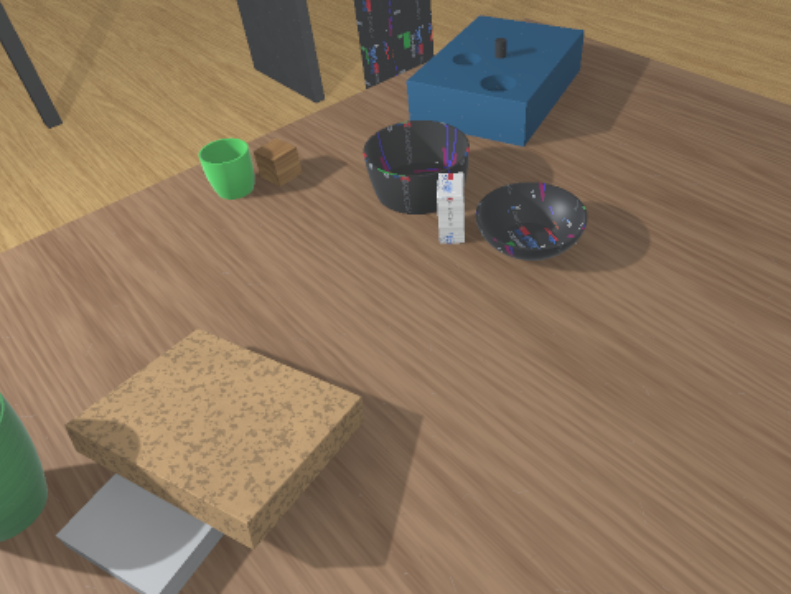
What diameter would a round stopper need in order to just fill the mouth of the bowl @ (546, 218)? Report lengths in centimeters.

9

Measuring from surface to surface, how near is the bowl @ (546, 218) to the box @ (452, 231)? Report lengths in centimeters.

1

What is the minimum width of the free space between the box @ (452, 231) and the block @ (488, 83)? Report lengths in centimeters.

14

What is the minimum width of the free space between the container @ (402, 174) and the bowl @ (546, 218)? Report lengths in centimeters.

4

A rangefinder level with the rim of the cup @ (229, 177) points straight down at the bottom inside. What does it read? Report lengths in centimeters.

4

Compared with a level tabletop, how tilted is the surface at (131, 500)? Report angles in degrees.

0

